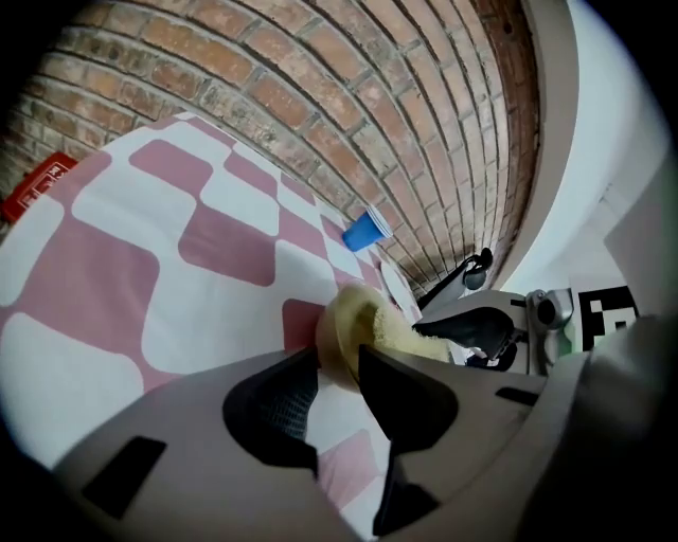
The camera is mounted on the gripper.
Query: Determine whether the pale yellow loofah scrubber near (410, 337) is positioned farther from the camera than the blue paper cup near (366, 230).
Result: Nope
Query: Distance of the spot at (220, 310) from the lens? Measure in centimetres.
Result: ~9.5 cm
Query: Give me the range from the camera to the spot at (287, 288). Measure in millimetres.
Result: ~152 mm
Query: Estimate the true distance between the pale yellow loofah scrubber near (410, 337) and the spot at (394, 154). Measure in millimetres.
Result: ~353 mm
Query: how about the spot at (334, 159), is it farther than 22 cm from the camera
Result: Yep
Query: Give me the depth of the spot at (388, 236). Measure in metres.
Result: ~0.302 m
